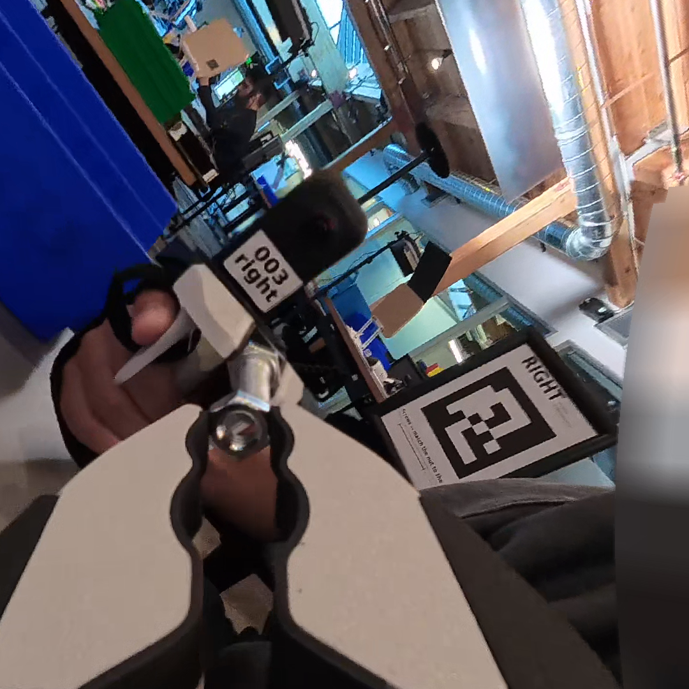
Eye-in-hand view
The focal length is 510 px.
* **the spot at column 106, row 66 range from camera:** 147.1 centimeters
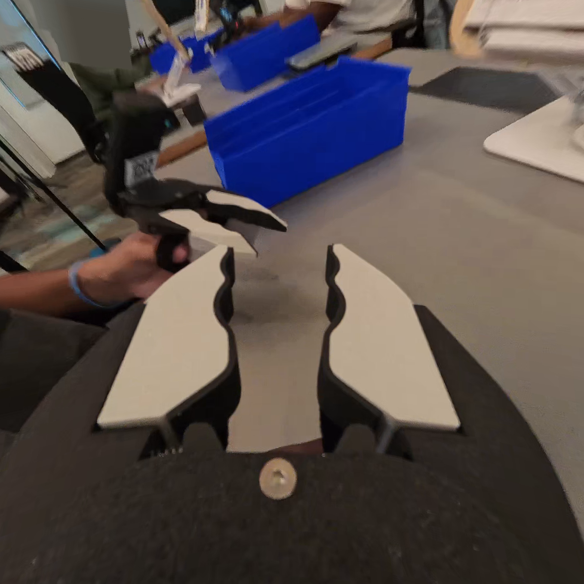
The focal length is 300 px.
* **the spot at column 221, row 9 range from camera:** 101.4 centimeters
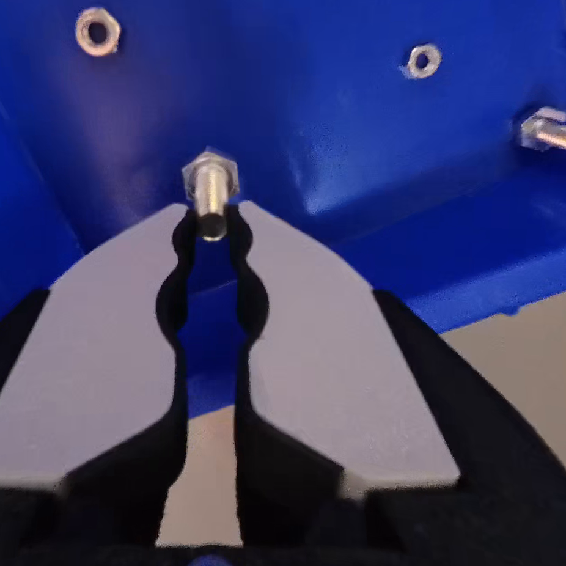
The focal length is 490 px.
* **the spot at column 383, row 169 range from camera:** 18.0 centimeters
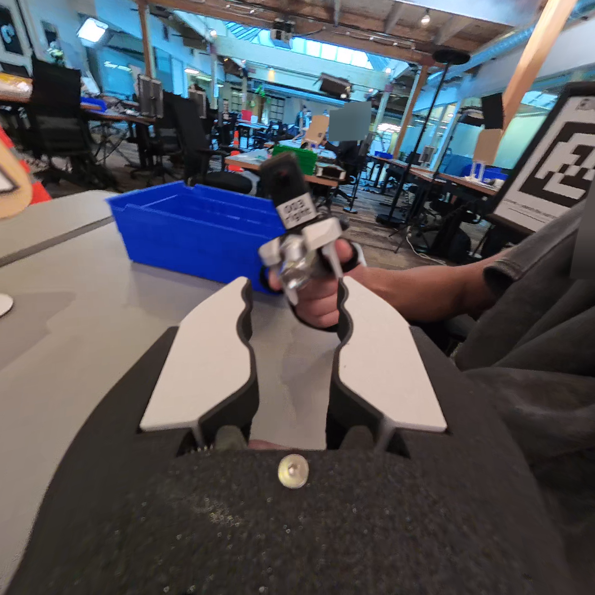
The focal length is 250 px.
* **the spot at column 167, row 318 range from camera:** 33.3 centimeters
